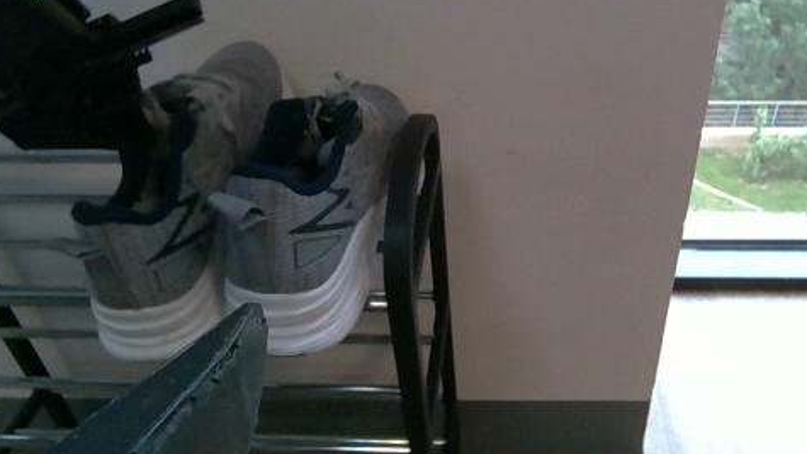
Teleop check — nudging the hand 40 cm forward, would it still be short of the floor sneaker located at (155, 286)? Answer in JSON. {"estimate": false}
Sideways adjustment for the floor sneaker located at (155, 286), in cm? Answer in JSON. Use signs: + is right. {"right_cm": -20.2}
